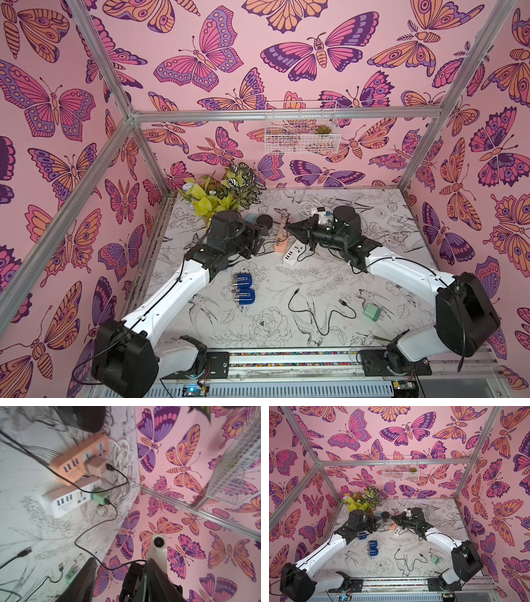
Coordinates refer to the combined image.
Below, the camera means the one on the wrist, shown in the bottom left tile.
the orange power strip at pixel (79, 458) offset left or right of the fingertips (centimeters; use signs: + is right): -9.5
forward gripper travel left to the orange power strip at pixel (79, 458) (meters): 0.197
